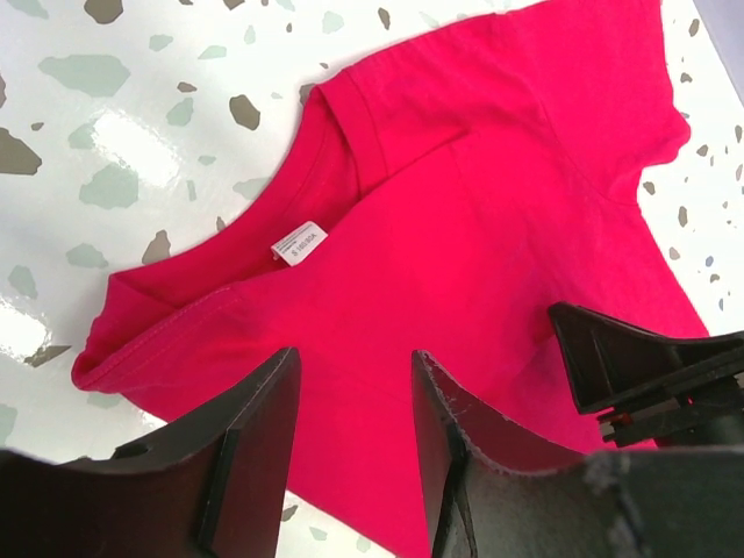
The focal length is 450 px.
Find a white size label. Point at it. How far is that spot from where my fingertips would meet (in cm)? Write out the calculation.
Where the fingertips would meet: pixel (354, 357), depth ≈ 14.8 cm
White size label: pixel (295, 247), depth ≈ 23.0 cm
Ahead = object depth - fingertip depth = 23.0 - 14.8 = 8.2 cm
Right of the fingertips ≈ -3.4 cm
Down from the fingertips ≈ -4.3 cm
Total distance = sqrt(ahead^2 + right^2 + down^2) = sqrt(8.2^2 + (-3.4)^2 + (-4.3)^2) = 9.9 cm
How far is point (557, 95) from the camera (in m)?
0.343
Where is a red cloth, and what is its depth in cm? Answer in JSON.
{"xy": [469, 162], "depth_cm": 31.0}
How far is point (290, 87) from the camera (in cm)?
25.2
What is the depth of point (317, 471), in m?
0.279
